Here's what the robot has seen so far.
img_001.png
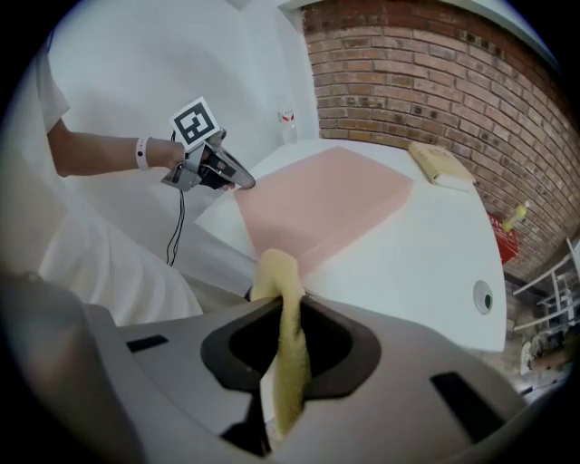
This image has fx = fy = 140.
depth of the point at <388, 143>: 56 cm
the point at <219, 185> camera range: 28 cm
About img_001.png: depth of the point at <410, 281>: 17 cm
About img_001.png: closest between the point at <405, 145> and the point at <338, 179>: the point at <338, 179>
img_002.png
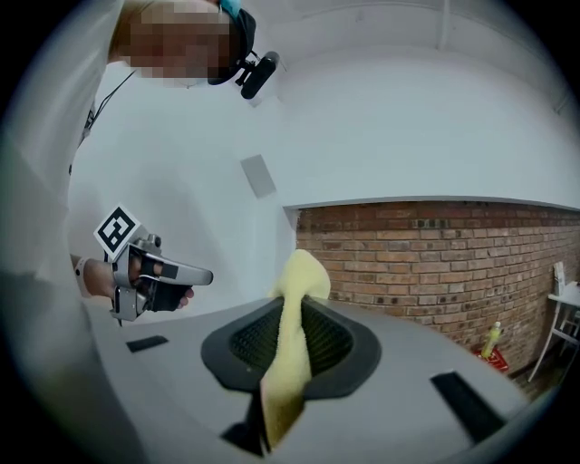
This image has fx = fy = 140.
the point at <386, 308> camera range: 61 cm
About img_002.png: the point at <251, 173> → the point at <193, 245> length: 47 cm
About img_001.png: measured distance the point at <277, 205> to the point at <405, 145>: 76 cm
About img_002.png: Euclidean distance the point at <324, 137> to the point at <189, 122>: 69 cm
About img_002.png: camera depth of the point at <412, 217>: 60 cm
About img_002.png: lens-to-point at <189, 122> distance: 42 cm
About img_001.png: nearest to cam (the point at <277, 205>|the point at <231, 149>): the point at <277, 205>
